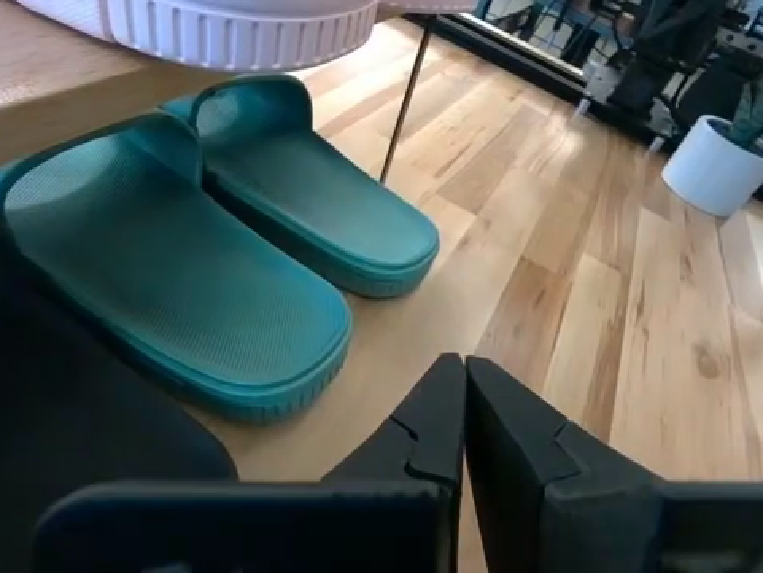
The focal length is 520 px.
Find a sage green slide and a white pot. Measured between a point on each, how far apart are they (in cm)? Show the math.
Sage green slide: pixel (224, 315), depth ≈ 24.1 cm
White pot: pixel (716, 172), depth ≈ 55.9 cm
Offset in the image plane ≈ 43.6 cm
Depth offset = 55.9 - 24.1 = 31.8 cm
Total distance = √(offset in the image plane² + depth offset²) = √(43.6² + 31.8²) = 54.0 cm
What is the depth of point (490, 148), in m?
0.503
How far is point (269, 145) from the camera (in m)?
0.345
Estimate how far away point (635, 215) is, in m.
0.509
